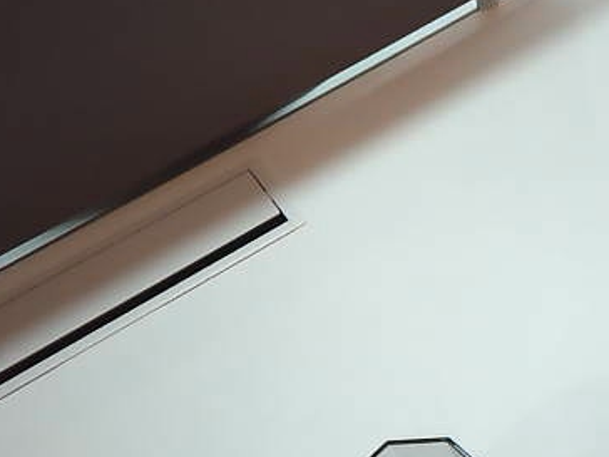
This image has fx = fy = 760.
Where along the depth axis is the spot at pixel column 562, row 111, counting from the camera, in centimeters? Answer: 67.7 cm
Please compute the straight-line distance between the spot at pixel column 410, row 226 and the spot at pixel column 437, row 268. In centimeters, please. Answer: 5.5 cm
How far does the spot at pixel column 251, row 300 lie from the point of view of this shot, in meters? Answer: 0.635 m
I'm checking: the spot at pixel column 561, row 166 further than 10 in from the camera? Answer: Yes
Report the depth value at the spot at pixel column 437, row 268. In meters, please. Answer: 0.595 m
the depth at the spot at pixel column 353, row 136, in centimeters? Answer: 74.7 cm
